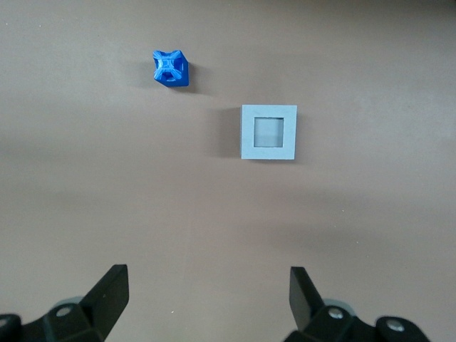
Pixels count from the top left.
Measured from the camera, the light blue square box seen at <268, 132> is 46.0 centimeters away.
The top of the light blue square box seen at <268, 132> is 8.1 centimeters above the work surface.
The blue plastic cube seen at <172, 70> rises 8.6 centimeters from the work surface.
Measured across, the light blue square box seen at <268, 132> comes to 9.0 centimeters.
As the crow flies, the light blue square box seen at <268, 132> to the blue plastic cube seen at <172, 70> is 18.3 centimeters.
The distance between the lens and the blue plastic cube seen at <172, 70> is 42.7 centimeters.
